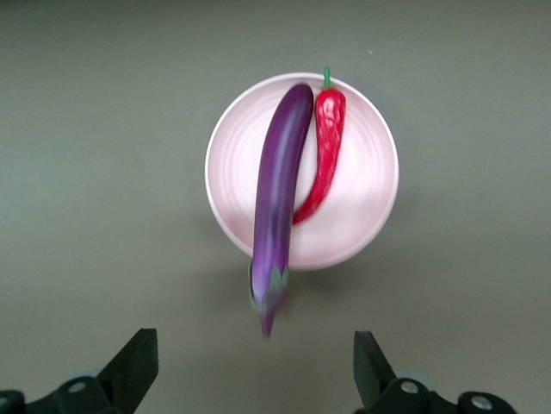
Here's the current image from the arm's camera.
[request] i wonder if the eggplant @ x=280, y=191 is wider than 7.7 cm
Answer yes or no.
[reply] No.
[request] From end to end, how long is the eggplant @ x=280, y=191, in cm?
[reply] About 22.5 cm, I think.
